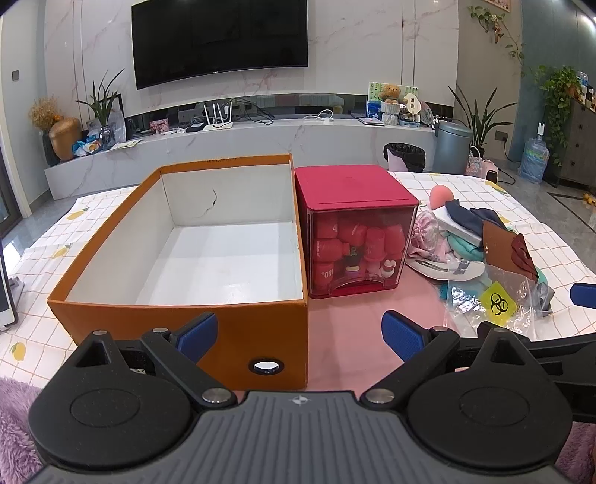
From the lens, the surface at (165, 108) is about 1.70 m away.
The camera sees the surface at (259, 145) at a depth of 1.67 m.
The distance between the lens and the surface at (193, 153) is 1.66 m.
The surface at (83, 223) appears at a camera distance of 0.48 m.
